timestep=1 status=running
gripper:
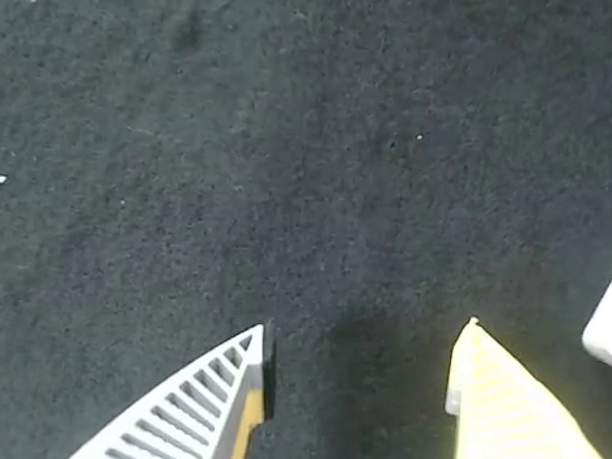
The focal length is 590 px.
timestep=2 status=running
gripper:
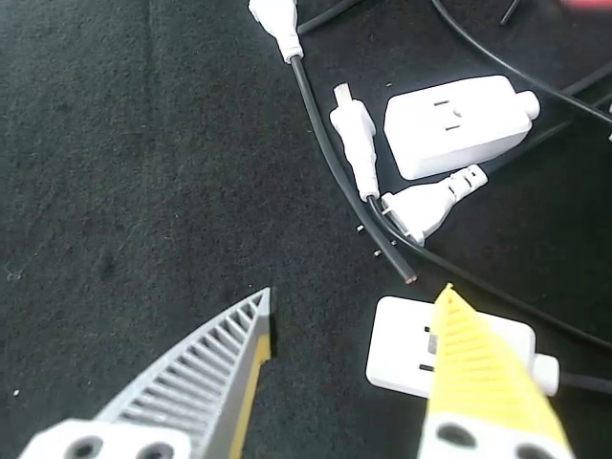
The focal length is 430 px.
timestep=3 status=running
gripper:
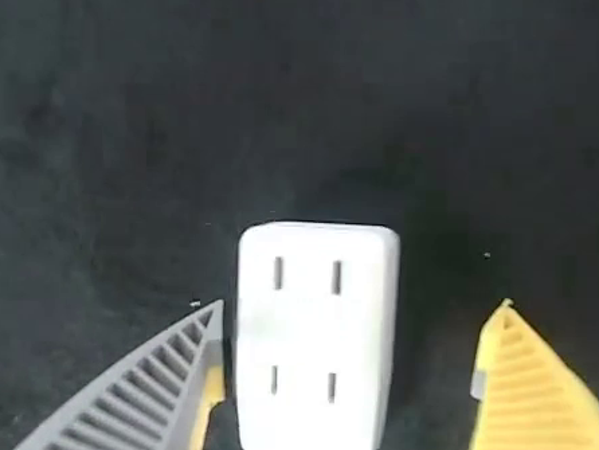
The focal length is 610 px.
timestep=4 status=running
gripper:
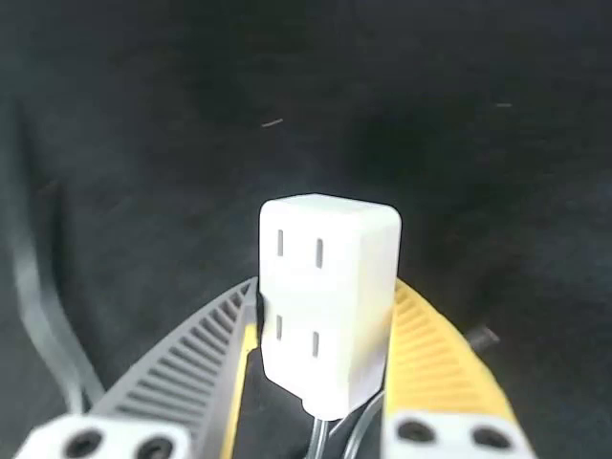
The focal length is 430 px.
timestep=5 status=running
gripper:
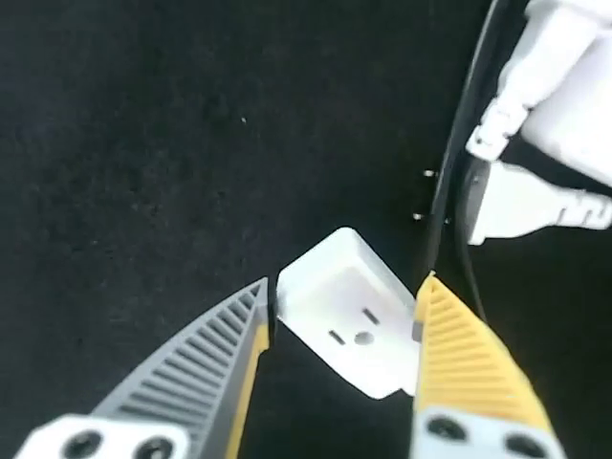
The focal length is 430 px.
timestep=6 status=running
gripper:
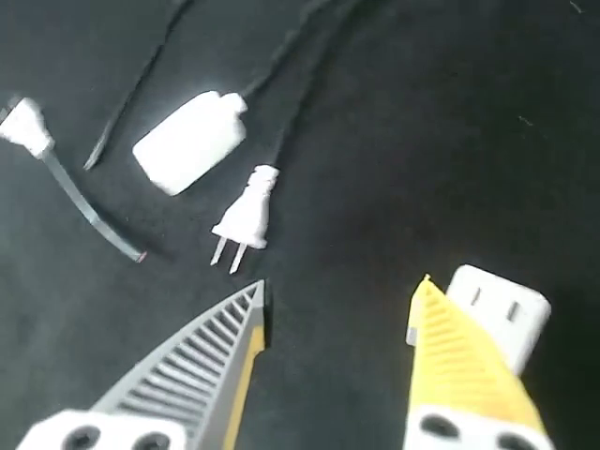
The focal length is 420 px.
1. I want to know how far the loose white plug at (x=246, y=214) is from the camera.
0.201 m.
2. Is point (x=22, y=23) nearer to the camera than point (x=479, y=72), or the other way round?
Point (x=479, y=72).
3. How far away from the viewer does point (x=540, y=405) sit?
0.146 m.
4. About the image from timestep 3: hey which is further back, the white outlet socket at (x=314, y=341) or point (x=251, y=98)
Point (x=251, y=98).
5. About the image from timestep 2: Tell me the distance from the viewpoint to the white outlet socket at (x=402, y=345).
0.139 m.
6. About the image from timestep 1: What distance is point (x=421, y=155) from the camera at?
0.141 m.
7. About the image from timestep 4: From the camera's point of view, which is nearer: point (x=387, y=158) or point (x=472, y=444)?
Point (x=472, y=444).
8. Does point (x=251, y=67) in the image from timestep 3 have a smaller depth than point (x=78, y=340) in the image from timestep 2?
Yes.
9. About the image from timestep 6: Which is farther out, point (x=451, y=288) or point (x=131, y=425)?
Point (x=451, y=288).
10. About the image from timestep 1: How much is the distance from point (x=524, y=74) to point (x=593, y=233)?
0.041 m.
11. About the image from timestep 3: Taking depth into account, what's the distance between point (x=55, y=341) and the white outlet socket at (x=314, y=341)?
0.085 m.
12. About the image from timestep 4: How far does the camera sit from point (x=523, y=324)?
0.154 m.
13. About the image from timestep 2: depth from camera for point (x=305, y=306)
0.166 m.
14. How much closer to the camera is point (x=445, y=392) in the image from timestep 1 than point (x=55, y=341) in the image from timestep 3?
0.033 m.
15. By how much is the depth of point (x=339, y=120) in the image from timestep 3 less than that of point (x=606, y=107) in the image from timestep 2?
0.027 m.
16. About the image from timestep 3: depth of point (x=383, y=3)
0.141 m.
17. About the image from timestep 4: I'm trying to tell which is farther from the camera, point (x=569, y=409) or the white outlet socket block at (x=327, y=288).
Point (x=569, y=409).
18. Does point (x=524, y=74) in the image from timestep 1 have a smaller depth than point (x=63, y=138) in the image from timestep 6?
Yes.
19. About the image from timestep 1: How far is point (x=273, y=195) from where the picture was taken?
0.144 m.
